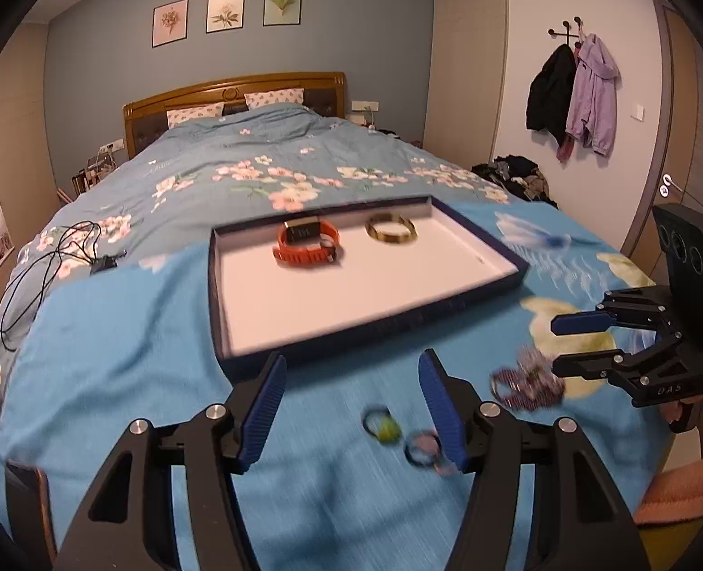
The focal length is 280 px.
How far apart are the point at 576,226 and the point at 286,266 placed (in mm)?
554

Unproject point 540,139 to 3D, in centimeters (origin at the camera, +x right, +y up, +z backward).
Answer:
(120.8, 93.6, -131.0)

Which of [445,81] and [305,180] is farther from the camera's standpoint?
[445,81]

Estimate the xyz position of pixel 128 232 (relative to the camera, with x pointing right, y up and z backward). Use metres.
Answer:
(-0.558, 0.131, -0.529)

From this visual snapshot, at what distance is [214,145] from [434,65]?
7.093 feet

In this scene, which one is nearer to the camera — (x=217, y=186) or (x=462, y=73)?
(x=217, y=186)

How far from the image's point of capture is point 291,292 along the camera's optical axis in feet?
0.815

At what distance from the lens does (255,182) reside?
1.895 feet

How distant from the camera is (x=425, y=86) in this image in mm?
2098

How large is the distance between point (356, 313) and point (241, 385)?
14.9 centimetres

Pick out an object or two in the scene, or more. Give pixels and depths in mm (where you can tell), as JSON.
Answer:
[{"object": "blue blanket", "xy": [121, 346], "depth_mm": 174}, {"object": "black cable", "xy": [43, 264]}, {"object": "orange watch band", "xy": [308, 247]}, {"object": "dark blue tray", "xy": [372, 327], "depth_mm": 191}, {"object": "mottled gold bangle", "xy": [391, 228]}]

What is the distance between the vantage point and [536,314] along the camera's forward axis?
0.779 feet

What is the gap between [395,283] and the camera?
0.868 feet

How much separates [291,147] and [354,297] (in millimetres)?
1112

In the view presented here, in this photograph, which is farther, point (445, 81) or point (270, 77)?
point (445, 81)

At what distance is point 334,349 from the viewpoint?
19.0 centimetres

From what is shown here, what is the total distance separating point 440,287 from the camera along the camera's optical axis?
0.264m

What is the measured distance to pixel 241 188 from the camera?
0.545 metres
